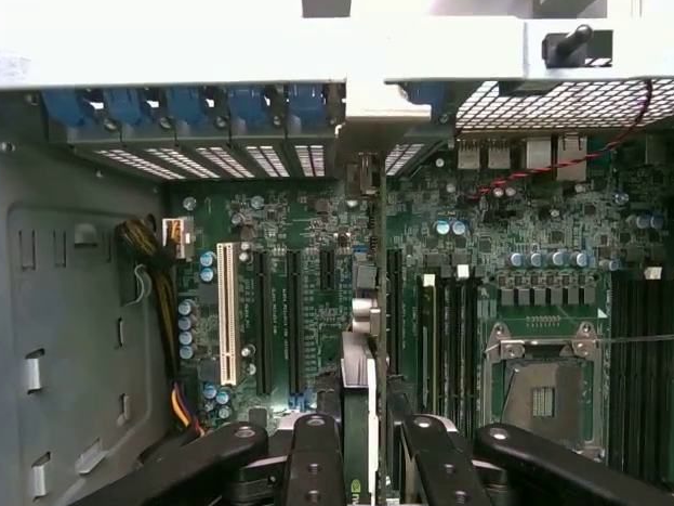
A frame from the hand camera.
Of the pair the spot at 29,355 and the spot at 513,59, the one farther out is the spot at 29,355.
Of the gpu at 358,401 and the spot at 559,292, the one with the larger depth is the spot at 559,292.
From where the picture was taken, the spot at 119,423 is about 20.5 centimetres away.
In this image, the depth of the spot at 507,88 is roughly 13.4 centimetres.
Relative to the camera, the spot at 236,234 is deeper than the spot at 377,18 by 15.0 centimetres.
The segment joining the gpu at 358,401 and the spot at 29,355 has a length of 11.5 centimetres.
